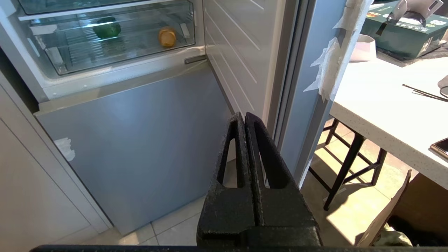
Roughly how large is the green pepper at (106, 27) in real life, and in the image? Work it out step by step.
Actual size ≈ 7.5 cm
Edges: (93, 30), (119, 25)
Size in pixels = √((119 − 93)² + (30 − 25)²) = 26 px
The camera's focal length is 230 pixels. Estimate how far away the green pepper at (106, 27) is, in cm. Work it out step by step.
Depth = focal length × actual size / size in pixels = 230 × 7.5 / 26 = 66.3 cm
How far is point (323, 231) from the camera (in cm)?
119.1
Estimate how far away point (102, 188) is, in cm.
89.8
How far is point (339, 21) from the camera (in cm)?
24.2
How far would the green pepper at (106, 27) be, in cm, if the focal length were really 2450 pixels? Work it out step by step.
Depth = focal length × actual size / size in pixels = 2450 × 7.5 / 26 = 706.7 cm
